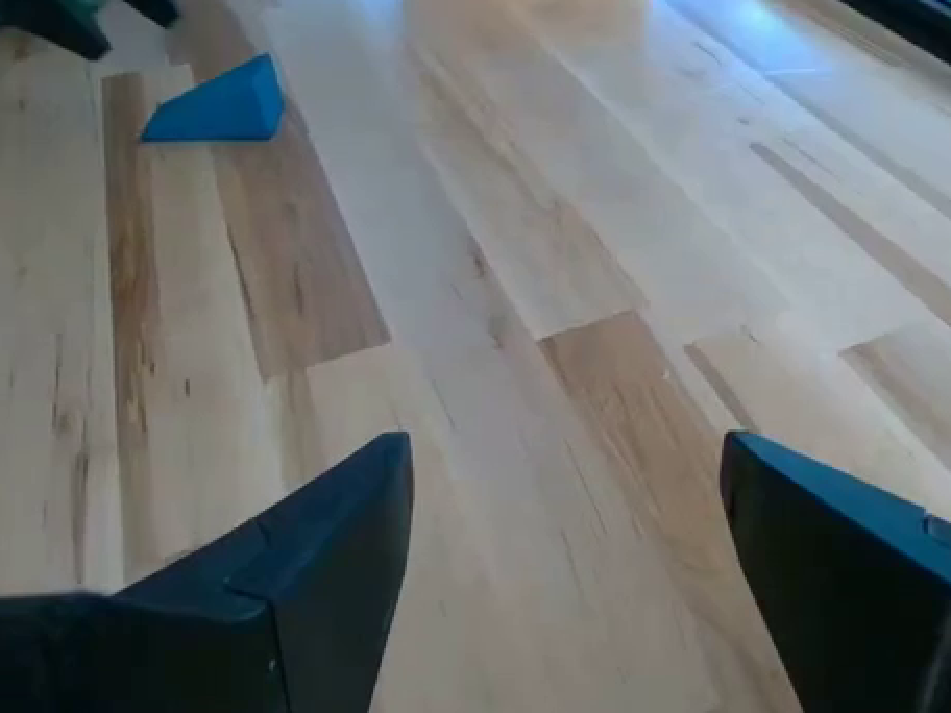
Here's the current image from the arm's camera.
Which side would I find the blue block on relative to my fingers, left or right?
left

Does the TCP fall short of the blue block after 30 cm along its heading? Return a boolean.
false

